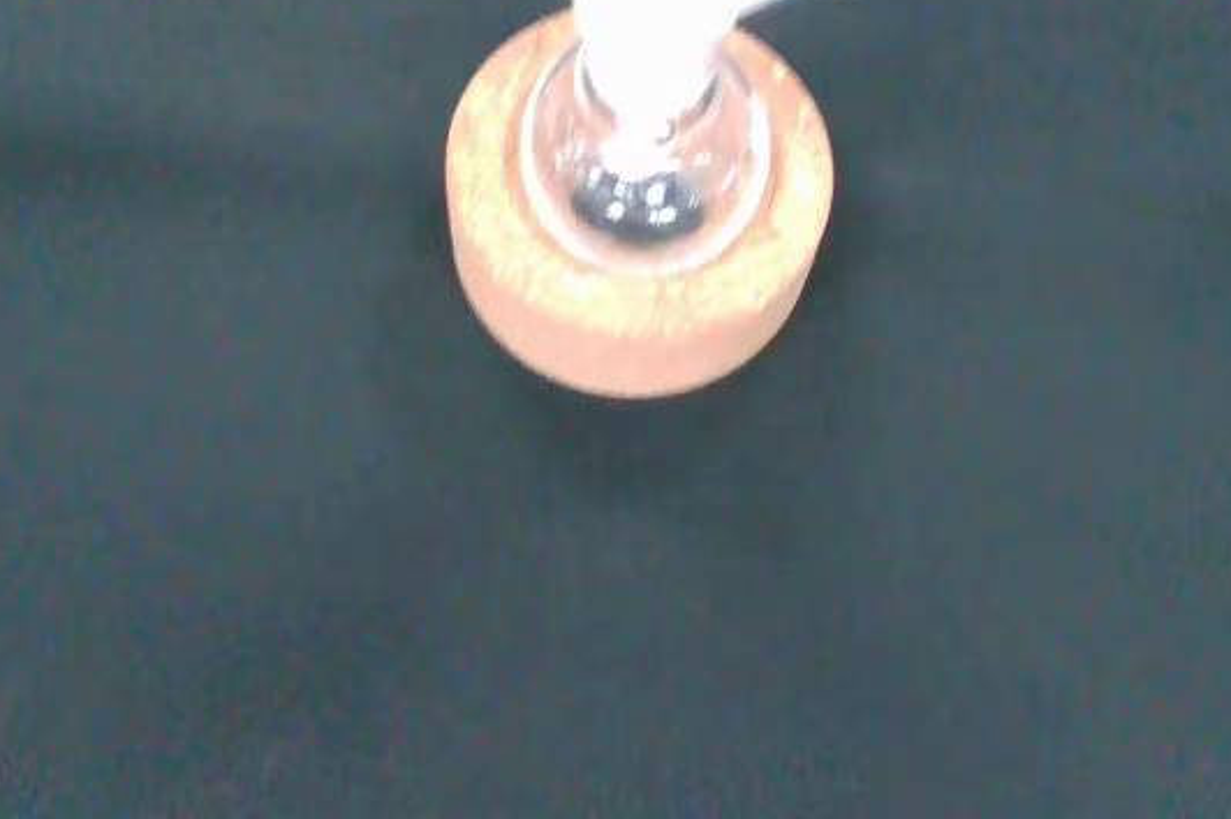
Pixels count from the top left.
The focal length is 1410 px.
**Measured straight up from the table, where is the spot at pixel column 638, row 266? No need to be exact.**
It's 29 mm up.

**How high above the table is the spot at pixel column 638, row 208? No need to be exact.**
It's 33 mm up.

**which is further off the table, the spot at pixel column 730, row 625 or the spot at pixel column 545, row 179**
It's the spot at pixel column 545, row 179.

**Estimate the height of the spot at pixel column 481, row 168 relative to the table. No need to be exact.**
Its height is 31 mm.

